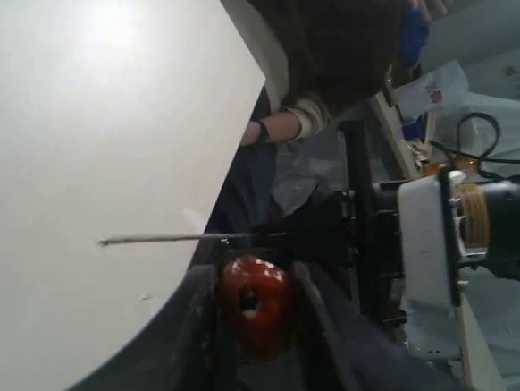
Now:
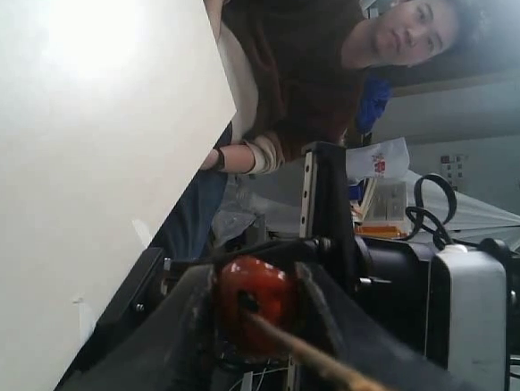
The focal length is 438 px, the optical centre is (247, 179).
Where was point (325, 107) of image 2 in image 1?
[360, 50]
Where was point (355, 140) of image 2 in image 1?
[402, 77]
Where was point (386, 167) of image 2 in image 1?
[443, 96]
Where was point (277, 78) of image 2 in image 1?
[302, 33]
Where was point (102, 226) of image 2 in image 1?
[153, 224]
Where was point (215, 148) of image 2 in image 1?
[254, 122]
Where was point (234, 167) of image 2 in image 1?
[280, 136]
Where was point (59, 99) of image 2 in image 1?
[80, 112]
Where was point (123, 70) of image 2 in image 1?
[137, 67]
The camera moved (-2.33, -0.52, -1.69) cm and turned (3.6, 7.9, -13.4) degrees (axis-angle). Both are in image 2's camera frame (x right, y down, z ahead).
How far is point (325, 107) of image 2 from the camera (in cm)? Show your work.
Match in image 1: (360, 50)
Lens distortion: small
Corrected for the turn = (360, 50) rotated by (-3.6, -7.9, 13.4) degrees = (319, 104)
Shift in x = 319 − 325 = -6 px, too small to triangulate
Estimated depth ≈ 125.7 cm
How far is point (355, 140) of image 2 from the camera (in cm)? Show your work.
Match in image 1: (402, 77)
Lens distortion: small
Corrected for the turn = (402, 77) rotated by (-3.6, -7.9, 13.4) degrees = (351, 139)
Shift in x = 351 − 355 = -4 px, too small to triangulate
Estimated depth ≈ 207.2 cm
